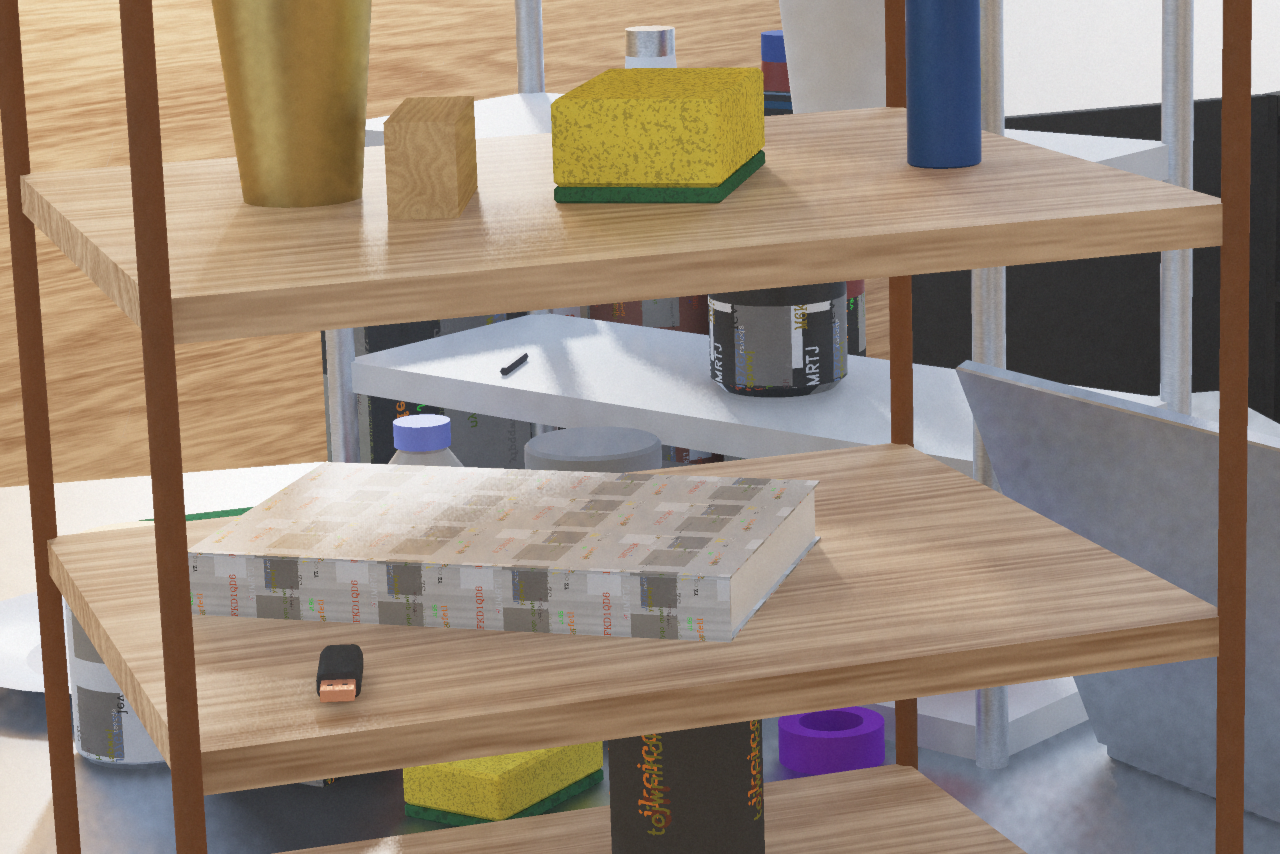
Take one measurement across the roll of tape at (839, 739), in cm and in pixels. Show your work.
Actual size ≈ 5.1 cm
Edge pixels: (779, 748), (884, 734)
Size in the image = sqrt((884 - 779)^2 + (748 - 734)^2) = 106 px
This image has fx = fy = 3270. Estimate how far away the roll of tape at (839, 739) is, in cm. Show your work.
Distance from the camera = focal length * actual size / size in the image = 3270 * 5.1 / 106 = 157.3 cm
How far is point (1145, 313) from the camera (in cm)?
282.1
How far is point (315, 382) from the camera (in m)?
4.675
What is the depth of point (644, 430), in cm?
169.5
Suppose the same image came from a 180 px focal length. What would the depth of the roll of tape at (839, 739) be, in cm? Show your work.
Distance from the camera = focal length * actual size / size in the image = 180 * 5.1 / 106 = 8.7 cm
